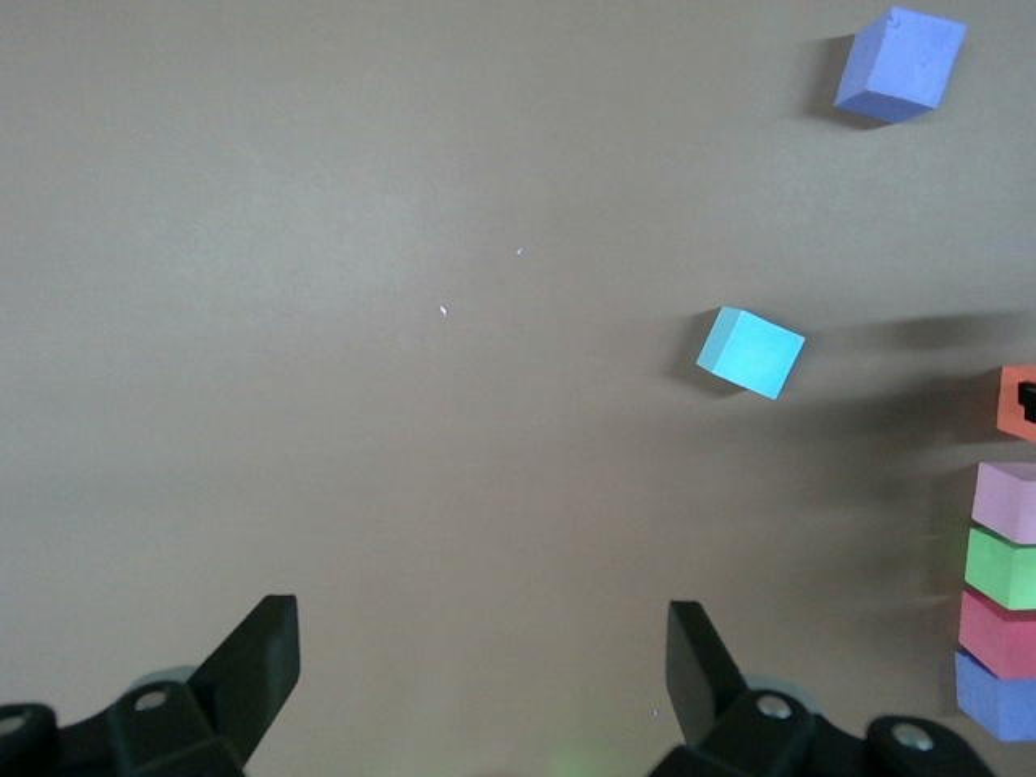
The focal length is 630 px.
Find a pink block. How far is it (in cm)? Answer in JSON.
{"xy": [1007, 501], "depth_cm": 57.6}
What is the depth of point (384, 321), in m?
0.596
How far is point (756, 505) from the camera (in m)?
0.623
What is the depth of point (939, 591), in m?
0.636
